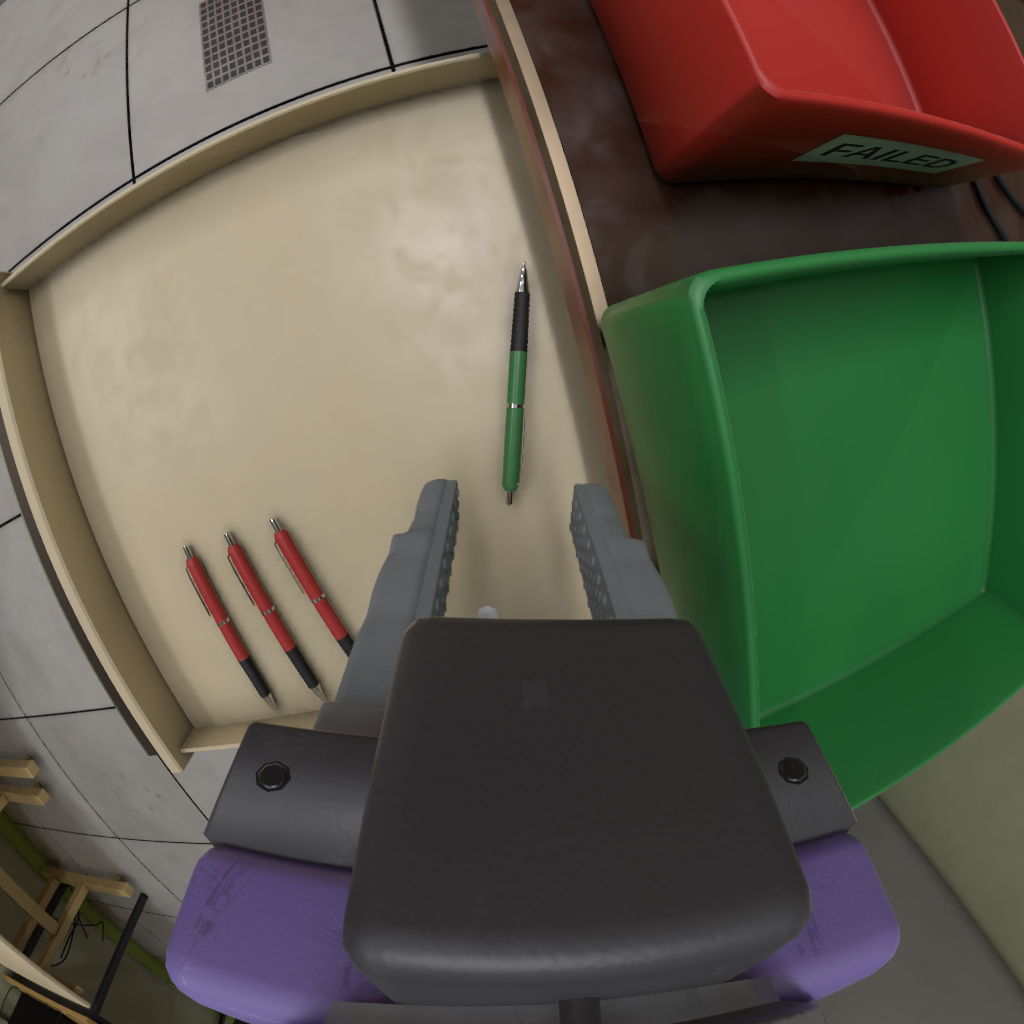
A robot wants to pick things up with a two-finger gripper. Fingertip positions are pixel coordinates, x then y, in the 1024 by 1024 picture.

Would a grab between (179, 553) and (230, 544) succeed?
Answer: No

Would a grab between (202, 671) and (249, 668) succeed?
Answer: No

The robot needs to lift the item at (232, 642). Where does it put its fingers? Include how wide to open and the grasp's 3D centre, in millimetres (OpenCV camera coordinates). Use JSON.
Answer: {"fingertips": [[218, 637], [250, 627]], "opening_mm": 30, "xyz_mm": [-197, 85, 314]}

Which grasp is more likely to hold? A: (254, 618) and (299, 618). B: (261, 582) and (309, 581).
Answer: A

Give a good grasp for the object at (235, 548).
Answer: [[260, 624], [294, 612]]

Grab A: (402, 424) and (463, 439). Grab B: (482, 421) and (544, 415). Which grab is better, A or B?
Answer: B

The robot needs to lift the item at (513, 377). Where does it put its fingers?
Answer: [[488, 381], [542, 385]]

